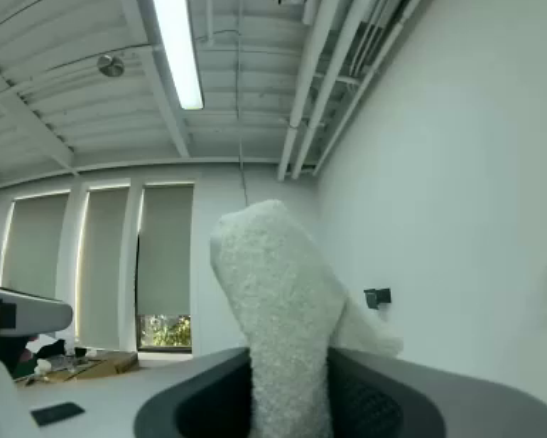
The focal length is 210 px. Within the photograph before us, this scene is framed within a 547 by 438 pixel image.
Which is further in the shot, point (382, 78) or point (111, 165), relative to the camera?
point (111, 165)

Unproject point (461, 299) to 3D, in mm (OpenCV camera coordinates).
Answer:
(846, 352, 719)

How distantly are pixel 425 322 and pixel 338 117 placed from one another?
6.465 feet

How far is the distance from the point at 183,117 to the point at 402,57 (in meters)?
2.08

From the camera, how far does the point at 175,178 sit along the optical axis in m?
2.65

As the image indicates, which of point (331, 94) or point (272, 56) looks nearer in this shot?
point (272, 56)

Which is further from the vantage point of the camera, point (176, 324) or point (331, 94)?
point (176, 324)

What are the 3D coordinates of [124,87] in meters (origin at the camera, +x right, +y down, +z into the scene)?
(-1.422, -1.260, 1.656)

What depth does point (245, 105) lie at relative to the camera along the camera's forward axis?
2.09 meters

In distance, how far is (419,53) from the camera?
35.74 inches

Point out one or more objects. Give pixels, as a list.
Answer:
- cloth (287,380)

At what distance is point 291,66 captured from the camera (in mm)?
1662

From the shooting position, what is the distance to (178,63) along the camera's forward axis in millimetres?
1247

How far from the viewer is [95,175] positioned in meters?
2.51

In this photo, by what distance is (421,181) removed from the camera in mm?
1016

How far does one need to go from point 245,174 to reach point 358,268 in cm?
183.4

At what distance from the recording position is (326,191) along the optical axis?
8.046ft

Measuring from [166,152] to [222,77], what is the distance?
121.4 centimetres
